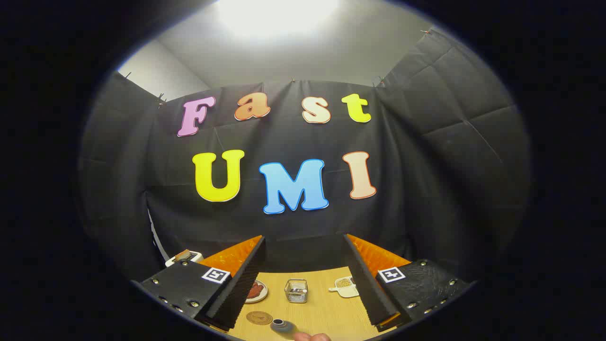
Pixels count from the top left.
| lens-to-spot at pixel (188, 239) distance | 64.9 cm |
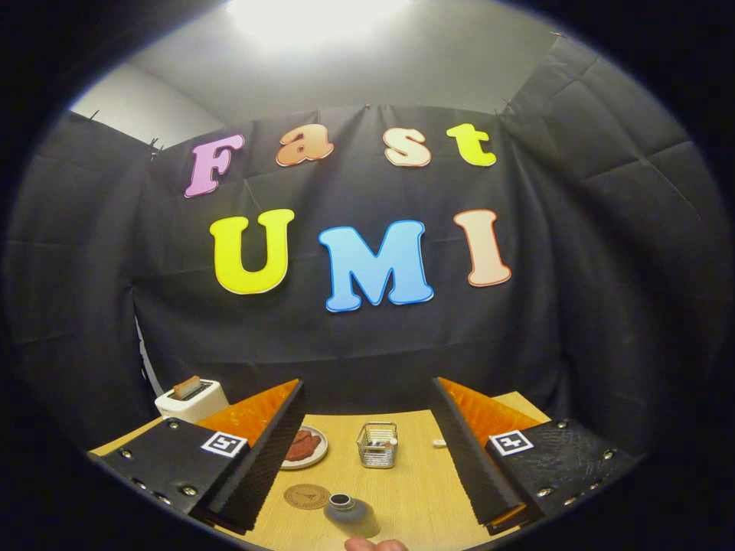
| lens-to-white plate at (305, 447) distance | 43.9 cm |
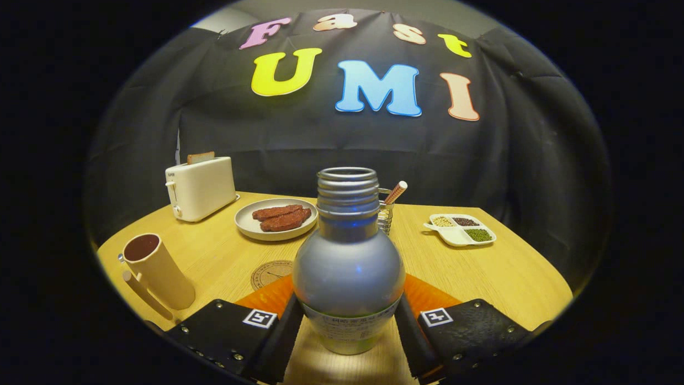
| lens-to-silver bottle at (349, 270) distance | 7.6 cm |
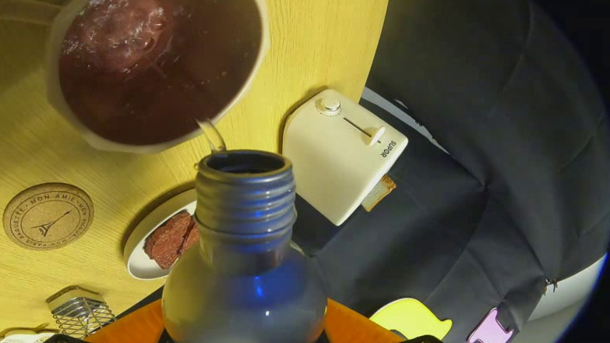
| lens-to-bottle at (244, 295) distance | 7.0 cm |
